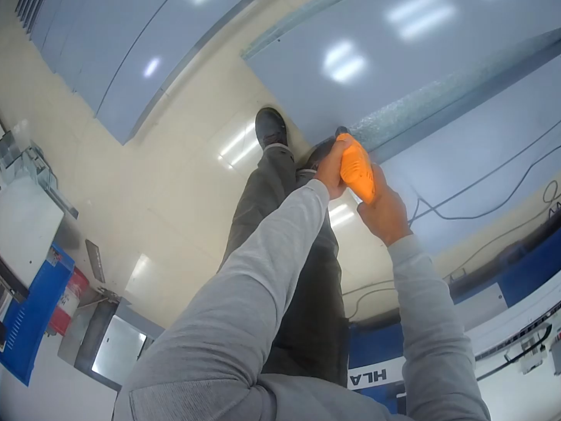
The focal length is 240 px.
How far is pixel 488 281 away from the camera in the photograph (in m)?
1.250

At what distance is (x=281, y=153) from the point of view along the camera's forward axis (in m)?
0.789

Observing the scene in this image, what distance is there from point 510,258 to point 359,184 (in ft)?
5.650

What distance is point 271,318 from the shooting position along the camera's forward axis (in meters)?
0.268

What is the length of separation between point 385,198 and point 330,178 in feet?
0.406

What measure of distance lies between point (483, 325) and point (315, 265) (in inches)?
48.37

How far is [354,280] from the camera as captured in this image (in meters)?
1.535

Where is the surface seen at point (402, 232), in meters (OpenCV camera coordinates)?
(0.220, 0.042, 0.390)

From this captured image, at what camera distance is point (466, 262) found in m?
1.205

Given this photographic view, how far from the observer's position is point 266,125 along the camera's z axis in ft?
2.660

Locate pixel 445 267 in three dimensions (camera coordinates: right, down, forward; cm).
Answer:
(105.5, 38.3, 123.1)

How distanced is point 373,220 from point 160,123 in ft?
2.957

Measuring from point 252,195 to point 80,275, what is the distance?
2.860 meters

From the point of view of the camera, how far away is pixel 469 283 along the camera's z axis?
4.331ft

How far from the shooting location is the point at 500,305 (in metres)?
0.929

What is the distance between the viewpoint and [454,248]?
115.1cm

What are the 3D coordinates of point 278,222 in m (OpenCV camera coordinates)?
(-0.004, 0.019, 0.386)
